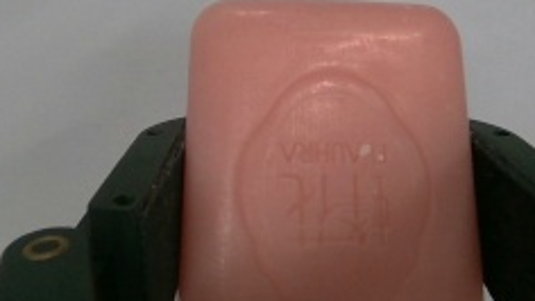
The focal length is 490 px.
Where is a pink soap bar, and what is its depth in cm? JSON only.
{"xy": [332, 284], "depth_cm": 6.9}
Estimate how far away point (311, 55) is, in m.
0.08
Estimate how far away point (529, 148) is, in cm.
8.2
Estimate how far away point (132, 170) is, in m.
0.07
